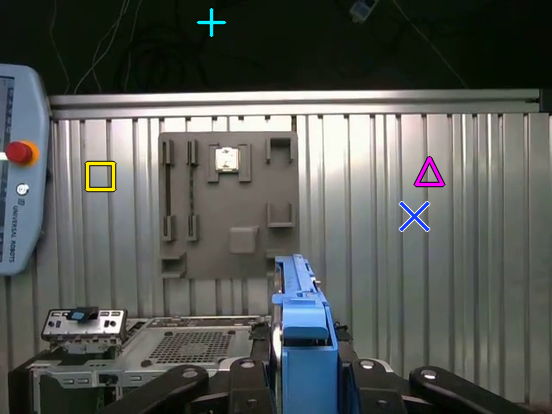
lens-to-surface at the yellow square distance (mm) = 507
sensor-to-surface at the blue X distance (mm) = 517
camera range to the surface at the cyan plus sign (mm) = 1301
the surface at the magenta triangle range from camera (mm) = 516
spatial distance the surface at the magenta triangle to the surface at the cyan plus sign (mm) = 1134
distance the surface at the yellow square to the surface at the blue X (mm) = 476
